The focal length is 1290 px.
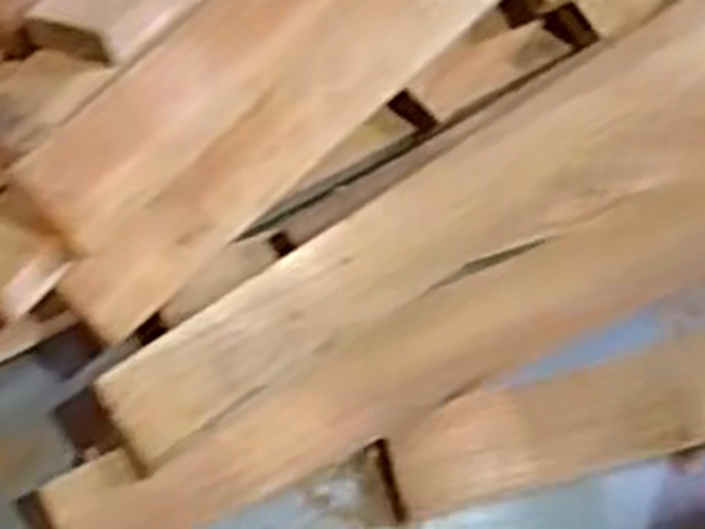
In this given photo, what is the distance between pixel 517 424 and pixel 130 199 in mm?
232

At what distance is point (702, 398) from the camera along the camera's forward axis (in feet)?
2.164

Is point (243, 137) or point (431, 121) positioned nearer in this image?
point (243, 137)

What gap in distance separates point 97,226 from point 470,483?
230mm

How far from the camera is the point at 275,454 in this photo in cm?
60.0

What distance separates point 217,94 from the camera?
0.593 metres

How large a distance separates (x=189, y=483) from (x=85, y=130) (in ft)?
0.544

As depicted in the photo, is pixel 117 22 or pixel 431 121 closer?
pixel 117 22

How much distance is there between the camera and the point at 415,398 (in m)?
0.627

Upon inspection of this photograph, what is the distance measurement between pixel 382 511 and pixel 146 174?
0.206m

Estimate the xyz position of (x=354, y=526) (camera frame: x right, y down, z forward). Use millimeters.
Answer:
(0, 127, 633)

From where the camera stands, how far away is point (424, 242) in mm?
621

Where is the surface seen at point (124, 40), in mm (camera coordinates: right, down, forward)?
(-104, -103, 579)

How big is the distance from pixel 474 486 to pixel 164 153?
225mm

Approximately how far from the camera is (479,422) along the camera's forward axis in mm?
652

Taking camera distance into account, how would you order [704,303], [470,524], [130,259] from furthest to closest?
[704,303], [470,524], [130,259]

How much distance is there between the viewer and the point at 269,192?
622 mm

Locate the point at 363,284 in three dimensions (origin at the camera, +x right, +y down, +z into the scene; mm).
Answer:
(5, 9, 607)

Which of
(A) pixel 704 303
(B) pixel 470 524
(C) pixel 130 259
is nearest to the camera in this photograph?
(C) pixel 130 259

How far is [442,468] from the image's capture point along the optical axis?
64.3 centimetres

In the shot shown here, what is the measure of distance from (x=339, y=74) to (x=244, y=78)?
0.066 m

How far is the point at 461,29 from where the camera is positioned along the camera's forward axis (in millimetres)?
695

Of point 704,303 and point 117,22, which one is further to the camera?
point 704,303
